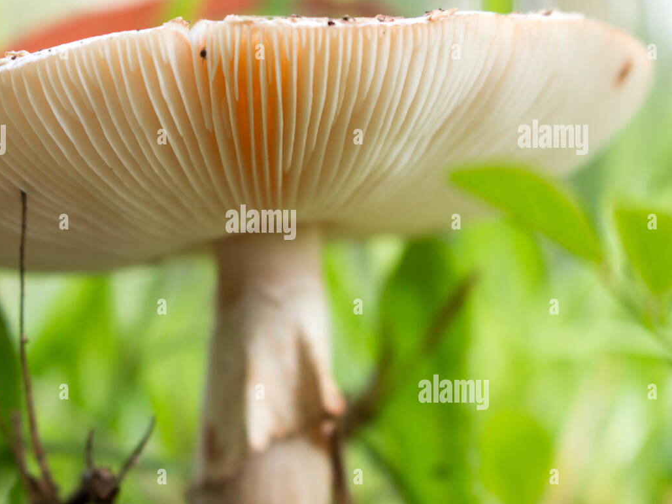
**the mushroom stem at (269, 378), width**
2.1 centimeters

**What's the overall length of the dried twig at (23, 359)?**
4.4 centimeters

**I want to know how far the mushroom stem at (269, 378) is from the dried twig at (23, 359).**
4.1 centimeters

